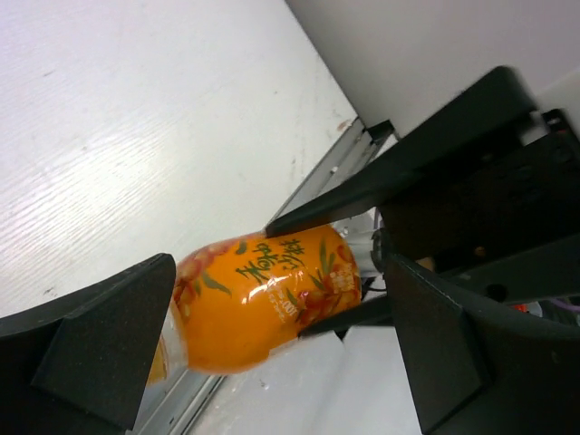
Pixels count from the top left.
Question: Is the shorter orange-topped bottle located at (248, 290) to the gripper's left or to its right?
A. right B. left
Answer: B. left

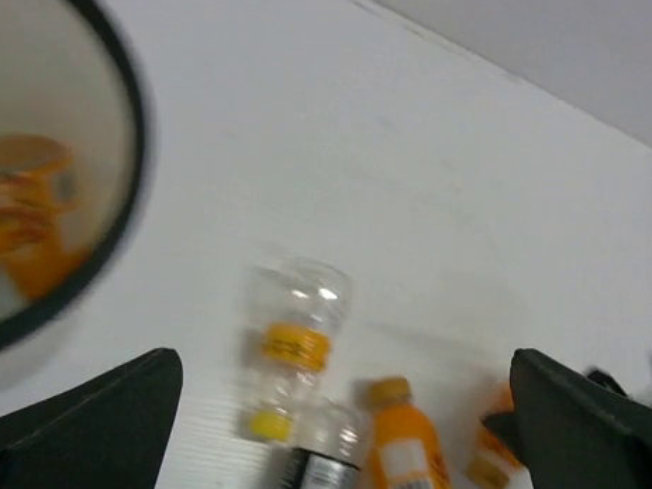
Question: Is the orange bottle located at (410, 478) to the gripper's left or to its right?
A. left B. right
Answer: B. right

